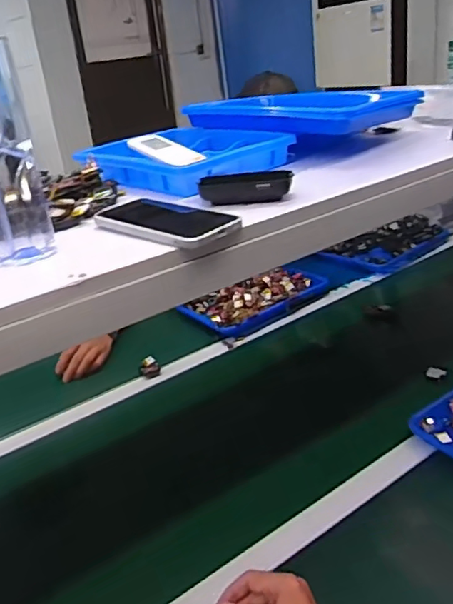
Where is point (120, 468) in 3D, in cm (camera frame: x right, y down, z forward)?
(-28.1, 44.0, 145.9)

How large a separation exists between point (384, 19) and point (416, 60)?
0.808 ft

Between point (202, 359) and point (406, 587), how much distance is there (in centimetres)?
57.0

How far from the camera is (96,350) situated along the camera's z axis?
107.7 cm

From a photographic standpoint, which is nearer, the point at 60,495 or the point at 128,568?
the point at 128,568

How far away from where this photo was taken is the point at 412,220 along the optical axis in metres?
1.53

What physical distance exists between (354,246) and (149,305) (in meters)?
0.62

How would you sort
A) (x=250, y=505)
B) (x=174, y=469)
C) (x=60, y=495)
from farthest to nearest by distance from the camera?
(x=174, y=469) > (x=60, y=495) > (x=250, y=505)

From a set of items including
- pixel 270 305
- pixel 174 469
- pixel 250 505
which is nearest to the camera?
pixel 250 505

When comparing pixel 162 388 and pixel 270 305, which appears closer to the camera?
pixel 270 305

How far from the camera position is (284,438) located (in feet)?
5.26

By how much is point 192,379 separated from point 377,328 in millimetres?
537

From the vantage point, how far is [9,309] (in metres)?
0.44

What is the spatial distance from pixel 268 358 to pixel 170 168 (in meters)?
0.99

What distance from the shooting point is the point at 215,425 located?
157.7 cm

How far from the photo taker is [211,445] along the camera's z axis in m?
1.57

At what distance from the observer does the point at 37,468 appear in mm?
1326

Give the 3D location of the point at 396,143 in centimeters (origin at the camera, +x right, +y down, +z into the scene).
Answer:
(26.9, -25.0, 86.1)

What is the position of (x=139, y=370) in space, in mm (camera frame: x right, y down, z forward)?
(-173, 134, 1078)

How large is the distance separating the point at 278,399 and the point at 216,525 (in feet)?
2.45

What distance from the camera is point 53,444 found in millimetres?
1370

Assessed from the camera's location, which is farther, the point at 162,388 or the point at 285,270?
the point at 162,388

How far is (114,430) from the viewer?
147.5 cm
